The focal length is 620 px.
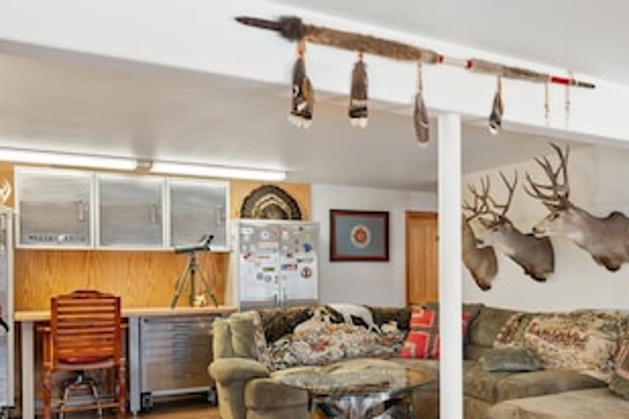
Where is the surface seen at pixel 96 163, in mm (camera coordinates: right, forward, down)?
(-2046, 6486, -414)

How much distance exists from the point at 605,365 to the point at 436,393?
4.85 ft

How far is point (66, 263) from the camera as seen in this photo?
6613 mm

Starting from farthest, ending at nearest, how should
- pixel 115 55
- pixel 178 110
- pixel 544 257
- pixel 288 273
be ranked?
pixel 288 273, pixel 544 257, pixel 178 110, pixel 115 55

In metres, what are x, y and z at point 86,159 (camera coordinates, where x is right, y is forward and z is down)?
(-2.11, 6.40, -0.44)

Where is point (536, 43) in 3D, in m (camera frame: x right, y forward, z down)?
(1.09, 2.97, -0.81)

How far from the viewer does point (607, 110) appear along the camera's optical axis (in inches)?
135

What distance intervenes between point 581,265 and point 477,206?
64.3 inches

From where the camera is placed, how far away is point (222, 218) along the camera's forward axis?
6.86 metres

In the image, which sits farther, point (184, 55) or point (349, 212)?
point (349, 212)

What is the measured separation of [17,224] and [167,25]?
172 inches

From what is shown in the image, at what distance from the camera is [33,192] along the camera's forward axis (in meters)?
6.26

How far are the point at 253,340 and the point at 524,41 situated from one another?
347 cm

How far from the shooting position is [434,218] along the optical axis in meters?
8.23

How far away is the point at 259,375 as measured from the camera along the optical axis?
190 inches

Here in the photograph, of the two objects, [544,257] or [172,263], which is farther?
[172,263]

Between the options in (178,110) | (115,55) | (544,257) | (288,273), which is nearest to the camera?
(115,55)

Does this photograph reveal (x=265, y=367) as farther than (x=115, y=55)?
Yes

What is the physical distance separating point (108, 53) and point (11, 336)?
169 inches

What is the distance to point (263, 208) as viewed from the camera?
287 inches

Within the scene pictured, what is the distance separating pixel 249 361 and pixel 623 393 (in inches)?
113

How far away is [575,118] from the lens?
329cm

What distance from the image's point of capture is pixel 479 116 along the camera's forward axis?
121 inches
